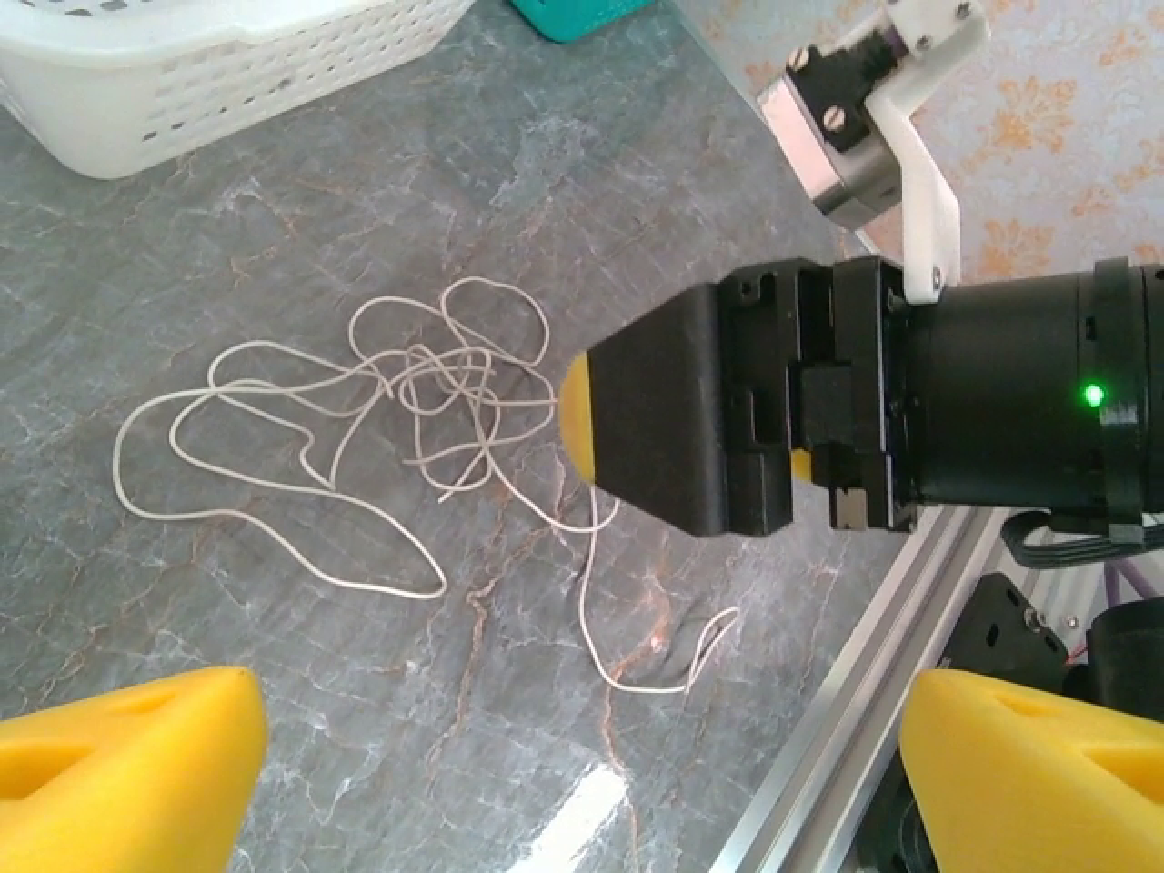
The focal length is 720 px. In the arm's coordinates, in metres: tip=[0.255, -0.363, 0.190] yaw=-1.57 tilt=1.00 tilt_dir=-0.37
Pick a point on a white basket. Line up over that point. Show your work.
White basket: at (122, 86)
Going straight down, the gripper lands at: (328, 753)
Offset right in the image ≈ -0.098 m
Offset up in the image ≈ 0.175 m
Image right, in the arm's axes = (cos(yaw), sin(yaw)) = (cos(-1.57), sin(-1.57)) = (0.001, -1.000)
Image up, in the arm's axes = (-sin(yaw), cos(yaw)) = (1.000, 0.001)
Move = offset right × image right + offset up × image up = -0.098 × (0.001, -1.000) + 0.175 × (1.000, 0.001) = (0.175, 0.098) m
Target = tip + move = (0.255, -0.363) + (0.175, 0.098) = (0.430, -0.265) m
Distance to move = √(0.175² + 0.098²) = 0.201 m
Lined up before the move (within 0.02 m)? 0.201 ≥ 0.02, so no
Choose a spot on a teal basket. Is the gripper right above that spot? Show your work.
Teal basket: at (559, 26)
Going straight down, the gripper lands at: (328, 753)
Offset right in the image ≈ 0.069 m
Offset up in the image ≈ 0.385 m
Image right, in the arm's axes = (cos(yaw), sin(yaw)) = (cos(-1.57), sin(-1.57)) = (0.001, -1.000)
Image up, in the arm's axes = (-sin(yaw), cos(yaw)) = (1.000, 0.001)
Move = offset right × image right + offset up × image up = 0.069 × (0.001, -1.000) + 0.385 × (1.000, 0.001) = (0.385, -0.069) m
Target = tip + move = (0.255, -0.363) + (0.385, -0.069) = (0.640, -0.432) m
Distance to move = √(0.385² + (-0.069)²) = 0.391 m
Lined up (within 0.02 m)? 0.391 ≥ 0.02, so no
